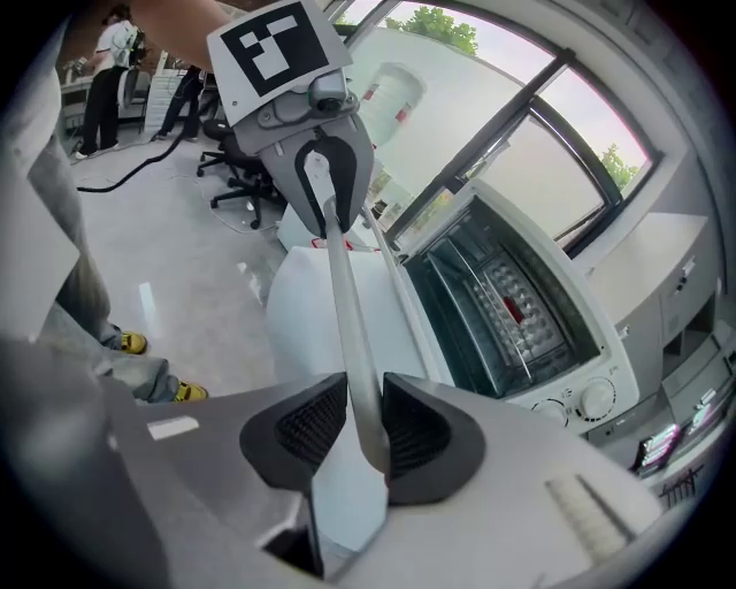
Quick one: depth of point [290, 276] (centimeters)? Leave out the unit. 24.6
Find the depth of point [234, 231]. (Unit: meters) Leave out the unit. 1.002
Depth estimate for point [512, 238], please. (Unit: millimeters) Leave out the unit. 233
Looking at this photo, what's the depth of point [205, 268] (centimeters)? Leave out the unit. 78.5
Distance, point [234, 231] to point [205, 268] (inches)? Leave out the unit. 13.8
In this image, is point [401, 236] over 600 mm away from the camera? Yep.
